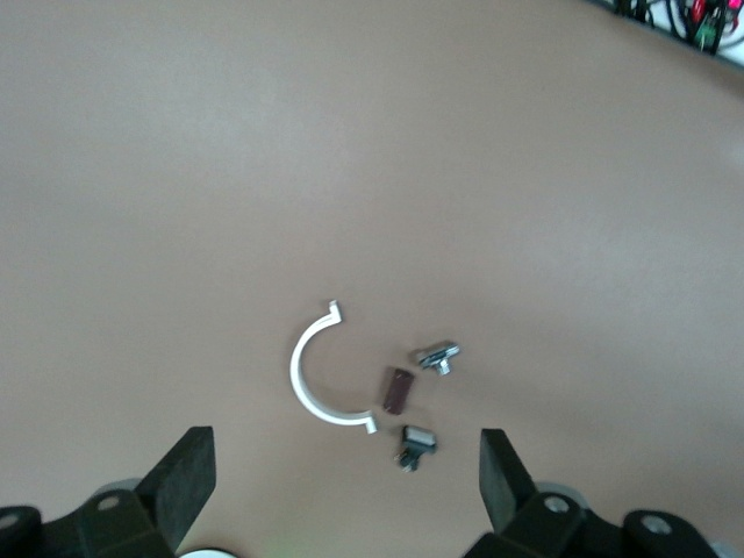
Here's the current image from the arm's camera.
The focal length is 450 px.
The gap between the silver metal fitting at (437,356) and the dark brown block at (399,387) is 0.7 inches.
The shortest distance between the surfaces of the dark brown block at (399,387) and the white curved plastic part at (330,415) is 0.8 inches.
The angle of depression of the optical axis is 81°.
